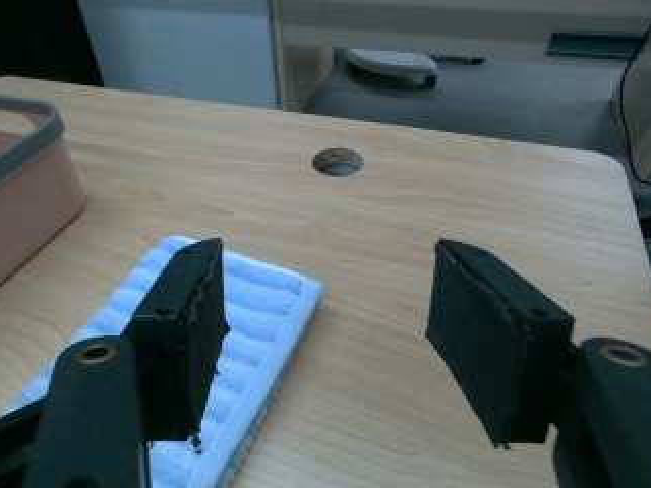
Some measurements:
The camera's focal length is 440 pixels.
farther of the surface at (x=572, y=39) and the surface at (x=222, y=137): The surface at (x=572, y=39).
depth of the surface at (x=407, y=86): 185.1 centimeters.
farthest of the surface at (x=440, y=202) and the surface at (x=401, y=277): The surface at (x=440, y=202).
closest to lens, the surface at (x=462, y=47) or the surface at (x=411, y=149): The surface at (x=411, y=149).
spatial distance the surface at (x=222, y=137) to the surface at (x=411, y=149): 19.7 centimeters.
